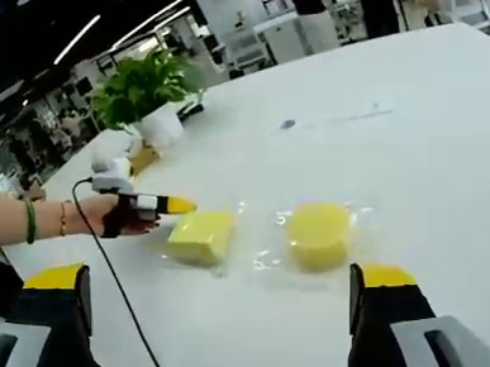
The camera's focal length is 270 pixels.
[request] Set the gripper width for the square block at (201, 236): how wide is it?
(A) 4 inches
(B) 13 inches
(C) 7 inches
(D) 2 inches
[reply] A
